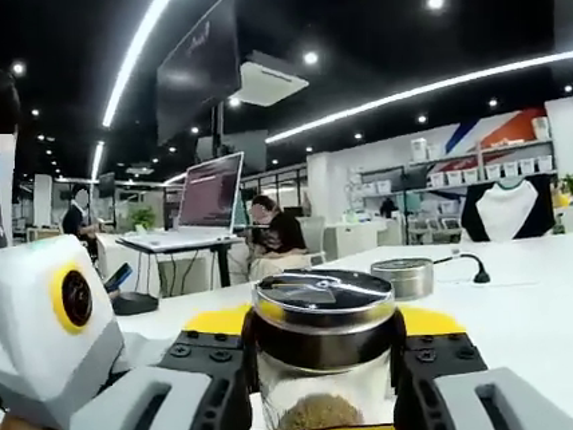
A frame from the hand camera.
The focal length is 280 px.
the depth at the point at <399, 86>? 3.9 m.
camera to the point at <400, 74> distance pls 3.6 m.
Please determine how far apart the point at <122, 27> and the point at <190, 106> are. 2.6 m.
